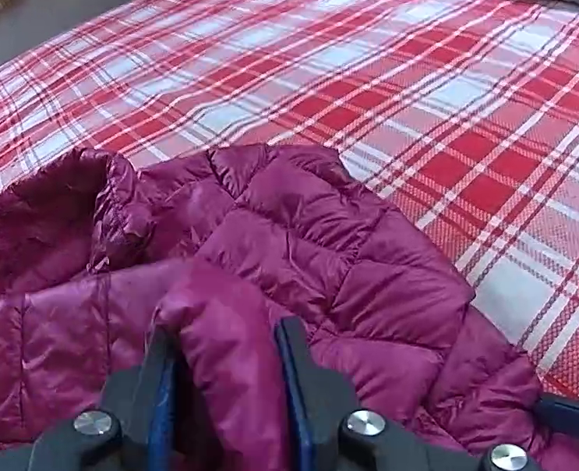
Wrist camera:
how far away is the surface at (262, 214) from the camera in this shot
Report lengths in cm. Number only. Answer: 30.2
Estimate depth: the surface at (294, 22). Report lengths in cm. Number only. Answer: 66.1
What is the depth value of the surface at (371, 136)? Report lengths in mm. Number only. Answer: 400
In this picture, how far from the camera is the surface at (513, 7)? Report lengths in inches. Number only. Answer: 21.4
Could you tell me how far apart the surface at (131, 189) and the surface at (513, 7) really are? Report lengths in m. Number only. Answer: 0.546
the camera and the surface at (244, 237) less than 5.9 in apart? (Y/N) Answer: N
